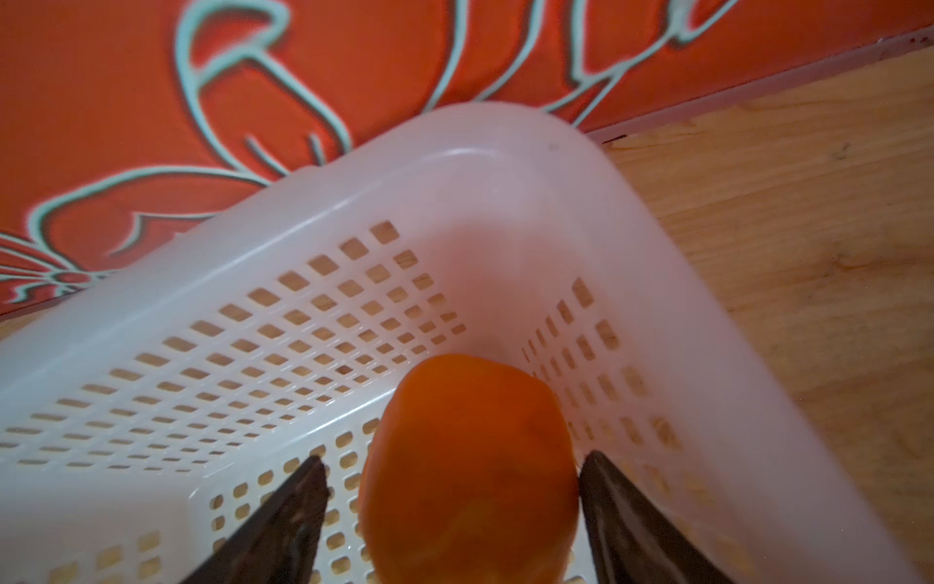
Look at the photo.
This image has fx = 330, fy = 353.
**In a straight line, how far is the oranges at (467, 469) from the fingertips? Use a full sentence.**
Measured from the fingertips, the oranges at (467, 469) is 0.6 centimetres away.

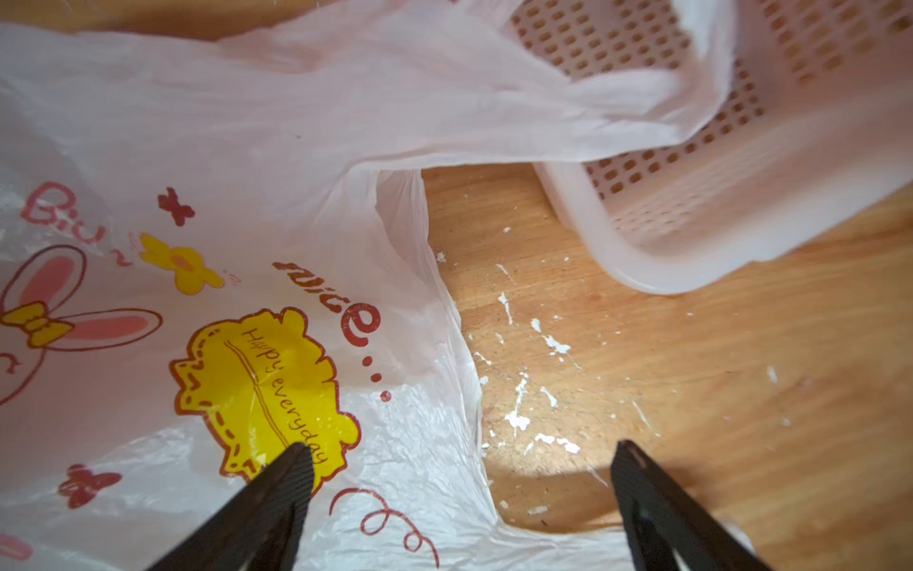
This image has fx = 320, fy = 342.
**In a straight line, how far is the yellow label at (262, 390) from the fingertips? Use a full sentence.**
Measured from the fingertips, the yellow label at (262, 390) is 13.4 centimetres away.

